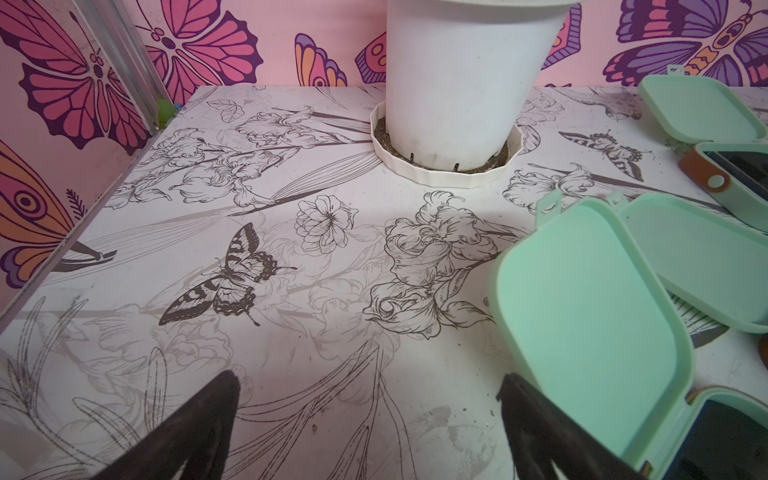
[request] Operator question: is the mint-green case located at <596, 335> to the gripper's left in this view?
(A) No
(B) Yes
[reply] A
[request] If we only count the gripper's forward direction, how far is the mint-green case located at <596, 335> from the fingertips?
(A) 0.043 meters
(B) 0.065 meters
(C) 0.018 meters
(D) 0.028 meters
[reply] A
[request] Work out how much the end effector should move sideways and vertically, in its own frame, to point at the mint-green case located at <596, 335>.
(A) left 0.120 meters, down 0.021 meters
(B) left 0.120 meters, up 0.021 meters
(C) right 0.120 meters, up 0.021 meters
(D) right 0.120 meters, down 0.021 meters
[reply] D
